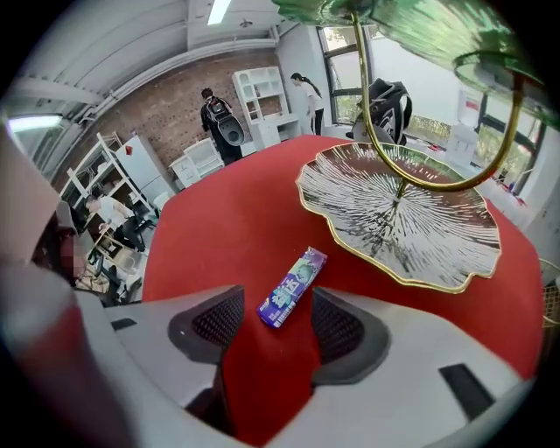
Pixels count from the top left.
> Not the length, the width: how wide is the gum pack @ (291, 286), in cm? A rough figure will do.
~2 cm
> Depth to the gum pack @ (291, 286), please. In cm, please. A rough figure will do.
~11 cm
